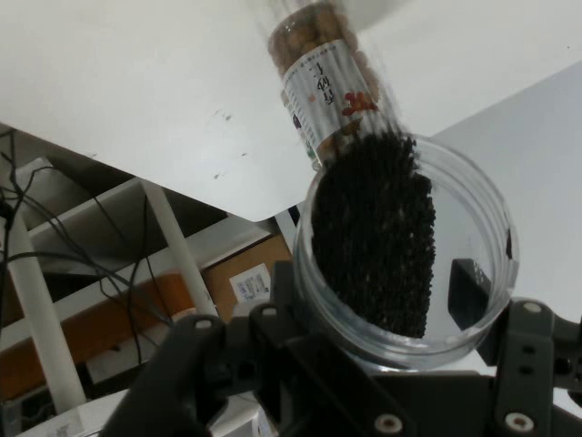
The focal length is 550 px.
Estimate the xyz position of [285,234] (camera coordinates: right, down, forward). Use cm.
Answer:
(-1.3, 3.7, 125.1)

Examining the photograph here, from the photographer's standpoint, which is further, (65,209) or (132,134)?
(65,209)

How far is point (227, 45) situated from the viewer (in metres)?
0.380

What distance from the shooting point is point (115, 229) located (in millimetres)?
1448

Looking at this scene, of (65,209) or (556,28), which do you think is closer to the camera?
(556,28)

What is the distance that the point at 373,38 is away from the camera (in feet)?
1.518

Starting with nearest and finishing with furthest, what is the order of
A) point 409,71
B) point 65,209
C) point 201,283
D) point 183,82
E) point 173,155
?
point 183,82
point 173,155
point 409,71
point 201,283
point 65,209

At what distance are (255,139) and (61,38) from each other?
0.264 meters

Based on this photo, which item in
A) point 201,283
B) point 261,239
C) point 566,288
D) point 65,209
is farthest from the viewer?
point 65,209

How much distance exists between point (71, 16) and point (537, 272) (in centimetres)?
87.6

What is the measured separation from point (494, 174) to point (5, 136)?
1.068 metres

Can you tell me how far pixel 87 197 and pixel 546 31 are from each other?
1.325 meters

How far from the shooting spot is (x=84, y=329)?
1308 mm

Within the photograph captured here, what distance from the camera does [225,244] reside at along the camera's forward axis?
1.278 m

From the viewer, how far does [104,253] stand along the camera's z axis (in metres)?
1.611

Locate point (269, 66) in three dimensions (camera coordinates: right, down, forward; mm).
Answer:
(-17, -119, 430)

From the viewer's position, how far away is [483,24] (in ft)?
1.756

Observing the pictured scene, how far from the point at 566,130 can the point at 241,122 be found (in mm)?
696

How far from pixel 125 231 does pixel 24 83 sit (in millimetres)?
1254

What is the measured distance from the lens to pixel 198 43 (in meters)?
0.364

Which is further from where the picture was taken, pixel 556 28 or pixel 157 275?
pixel 157 275

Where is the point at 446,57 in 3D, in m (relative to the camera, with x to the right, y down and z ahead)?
(0.160, -0.166, 0.573)

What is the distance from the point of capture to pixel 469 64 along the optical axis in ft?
2.032
